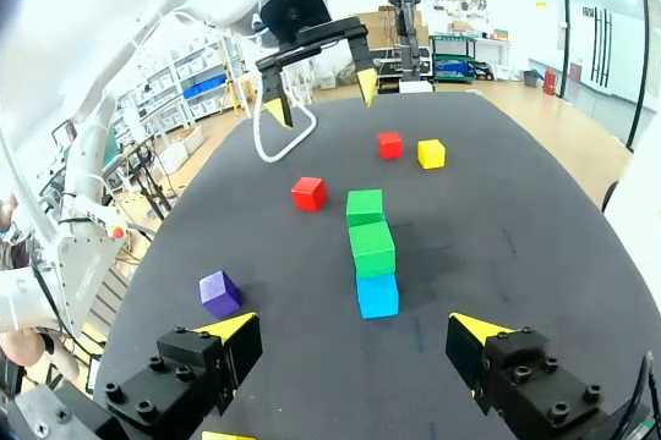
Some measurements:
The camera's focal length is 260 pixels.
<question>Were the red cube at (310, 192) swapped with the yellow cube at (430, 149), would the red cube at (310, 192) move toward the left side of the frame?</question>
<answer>no</answer>
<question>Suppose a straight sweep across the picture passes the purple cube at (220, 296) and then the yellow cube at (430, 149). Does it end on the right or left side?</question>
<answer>right</answer>
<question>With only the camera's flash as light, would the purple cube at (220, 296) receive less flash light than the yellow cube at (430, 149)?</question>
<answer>no</answer>
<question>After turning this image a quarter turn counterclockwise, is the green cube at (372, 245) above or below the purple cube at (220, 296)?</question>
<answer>above</answer>
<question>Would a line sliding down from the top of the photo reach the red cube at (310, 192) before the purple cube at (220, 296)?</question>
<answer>yes</answer>
